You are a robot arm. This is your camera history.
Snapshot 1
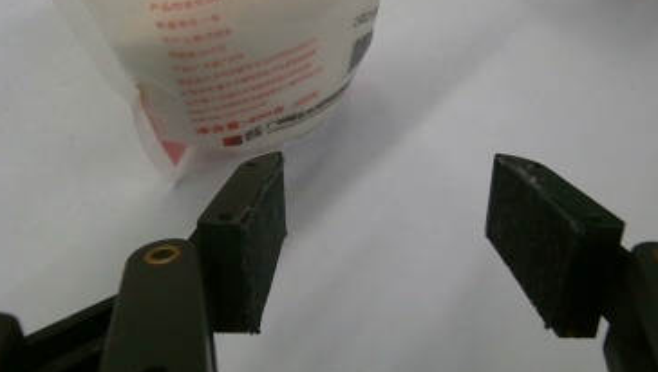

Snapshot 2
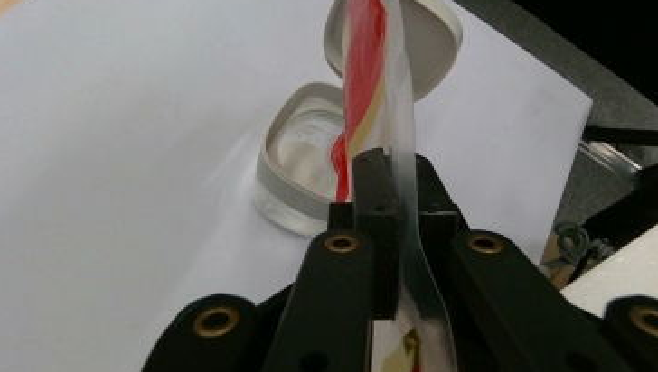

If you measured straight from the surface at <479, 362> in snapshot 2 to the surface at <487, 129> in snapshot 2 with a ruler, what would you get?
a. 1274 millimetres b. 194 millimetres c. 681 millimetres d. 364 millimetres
d.
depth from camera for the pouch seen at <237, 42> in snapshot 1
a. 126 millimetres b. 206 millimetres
a.
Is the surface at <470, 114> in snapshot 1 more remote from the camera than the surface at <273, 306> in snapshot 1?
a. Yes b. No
a.
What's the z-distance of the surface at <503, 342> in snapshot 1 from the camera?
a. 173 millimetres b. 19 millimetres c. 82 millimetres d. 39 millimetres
a.
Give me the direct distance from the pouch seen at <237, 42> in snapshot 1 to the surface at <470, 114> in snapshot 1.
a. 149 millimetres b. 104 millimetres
a.
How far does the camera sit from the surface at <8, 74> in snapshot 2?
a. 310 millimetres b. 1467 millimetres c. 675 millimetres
a.
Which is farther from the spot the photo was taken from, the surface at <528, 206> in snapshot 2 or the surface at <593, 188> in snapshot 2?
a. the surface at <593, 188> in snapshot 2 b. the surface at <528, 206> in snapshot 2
a.
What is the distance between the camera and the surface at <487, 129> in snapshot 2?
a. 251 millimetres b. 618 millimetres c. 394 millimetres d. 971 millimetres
c.
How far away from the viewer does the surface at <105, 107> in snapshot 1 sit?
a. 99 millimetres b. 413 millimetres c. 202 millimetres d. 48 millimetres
c.
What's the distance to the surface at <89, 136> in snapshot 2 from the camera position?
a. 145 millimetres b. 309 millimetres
b.
